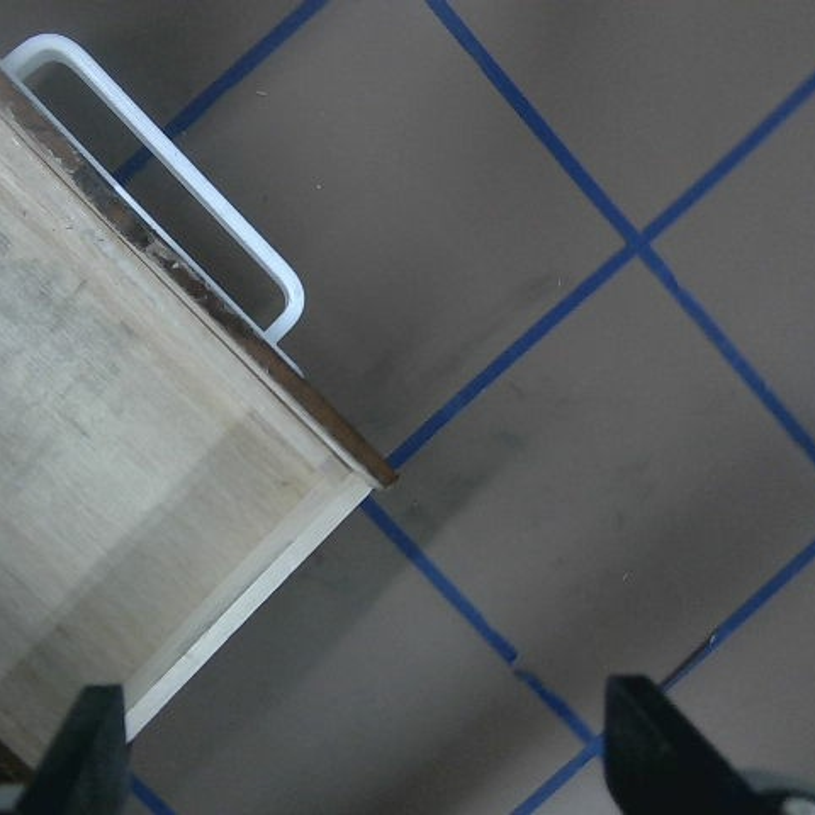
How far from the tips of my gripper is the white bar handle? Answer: ~12.1 in
